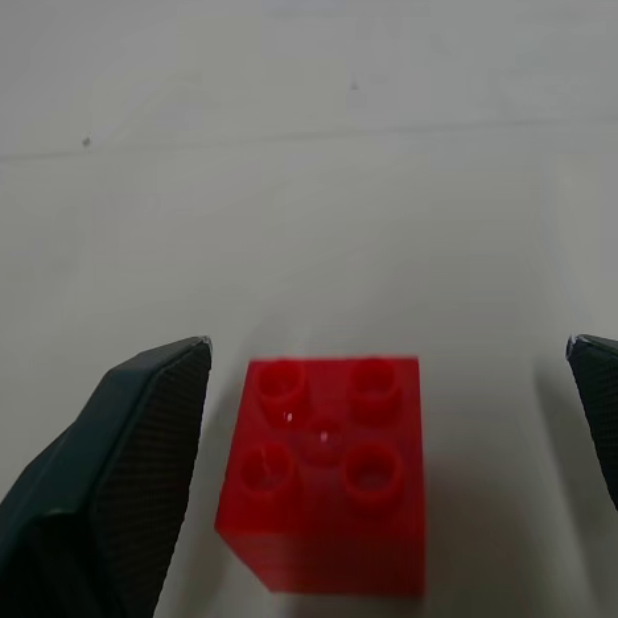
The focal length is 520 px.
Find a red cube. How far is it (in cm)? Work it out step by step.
Position in the image: (332, 468)
Edge pixels: (225, 477), (423, 477)
Apparent span = 423 − 225 = 198 px
Actual span ≈ 2.9 cm
Depth = focal length × actual span ÷ apparent span = 520 × 2.9 ÷ 198 = 7.6 cm
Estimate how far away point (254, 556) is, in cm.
8.0
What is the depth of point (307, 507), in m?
0.074
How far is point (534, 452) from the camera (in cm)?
10.4
